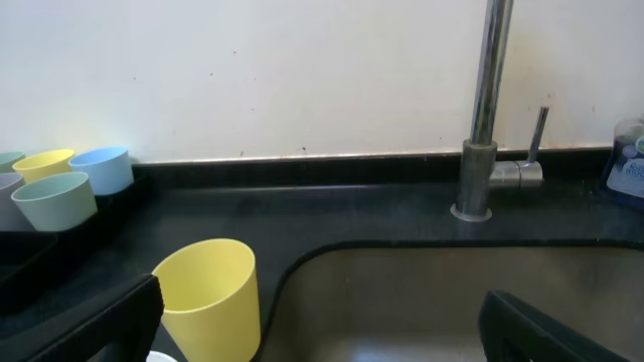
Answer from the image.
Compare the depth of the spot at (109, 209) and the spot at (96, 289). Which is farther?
spot at (109, 209)

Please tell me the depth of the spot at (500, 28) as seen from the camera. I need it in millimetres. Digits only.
315

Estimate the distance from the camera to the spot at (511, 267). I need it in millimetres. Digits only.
363

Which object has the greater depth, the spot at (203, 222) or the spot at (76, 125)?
spot at (76, 125)

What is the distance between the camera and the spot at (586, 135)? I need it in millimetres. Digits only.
466

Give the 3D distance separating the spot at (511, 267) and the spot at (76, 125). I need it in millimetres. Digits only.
647

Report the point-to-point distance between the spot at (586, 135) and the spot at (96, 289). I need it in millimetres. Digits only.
656

